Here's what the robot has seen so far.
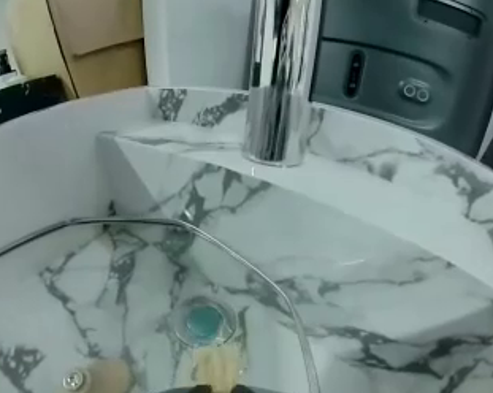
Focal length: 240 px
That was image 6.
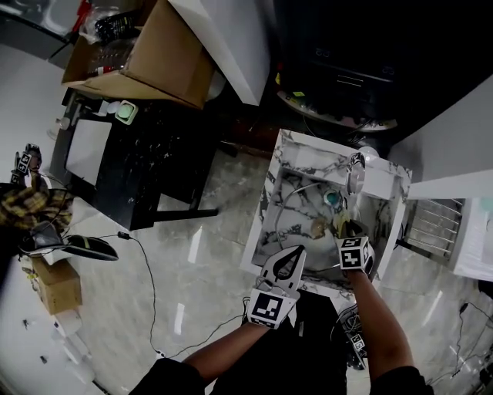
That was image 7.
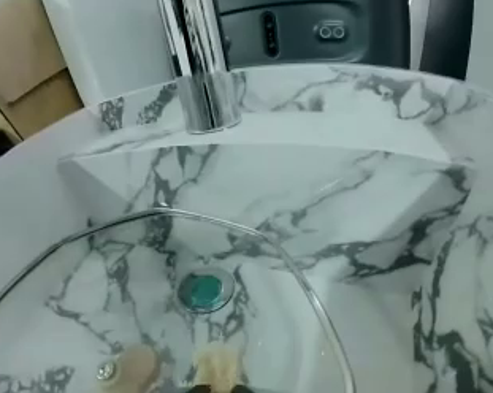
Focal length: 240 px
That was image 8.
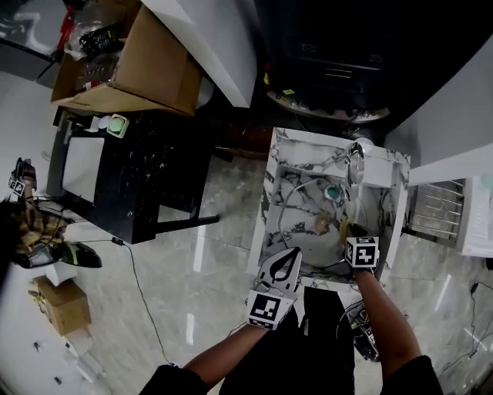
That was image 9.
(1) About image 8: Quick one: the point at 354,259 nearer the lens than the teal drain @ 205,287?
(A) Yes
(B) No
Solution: (A)
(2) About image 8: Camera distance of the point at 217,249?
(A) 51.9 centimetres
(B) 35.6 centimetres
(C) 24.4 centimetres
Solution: (C)
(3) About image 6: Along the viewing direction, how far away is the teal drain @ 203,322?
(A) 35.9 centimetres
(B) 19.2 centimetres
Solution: (B)
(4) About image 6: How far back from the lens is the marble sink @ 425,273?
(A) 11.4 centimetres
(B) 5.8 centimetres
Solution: (A)
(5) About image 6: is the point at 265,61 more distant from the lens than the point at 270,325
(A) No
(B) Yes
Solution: (A)
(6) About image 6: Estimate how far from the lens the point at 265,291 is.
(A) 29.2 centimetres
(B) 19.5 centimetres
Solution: (B)
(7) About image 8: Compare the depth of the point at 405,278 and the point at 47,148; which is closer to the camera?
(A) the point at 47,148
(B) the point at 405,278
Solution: (B)
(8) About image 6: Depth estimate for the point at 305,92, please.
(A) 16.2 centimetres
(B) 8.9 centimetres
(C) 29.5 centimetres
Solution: (A)
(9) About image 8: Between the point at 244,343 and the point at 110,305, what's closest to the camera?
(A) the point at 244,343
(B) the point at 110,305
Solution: (A)
